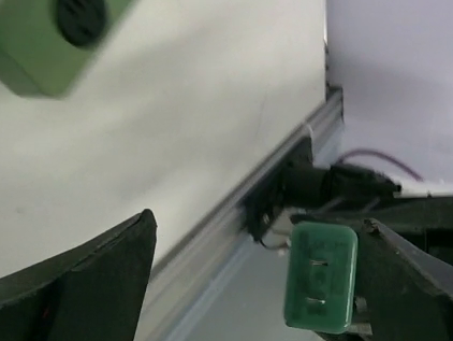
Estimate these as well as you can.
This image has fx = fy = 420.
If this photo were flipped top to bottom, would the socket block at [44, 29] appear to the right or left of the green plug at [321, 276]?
left
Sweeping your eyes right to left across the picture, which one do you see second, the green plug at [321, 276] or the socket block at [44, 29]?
the socket block
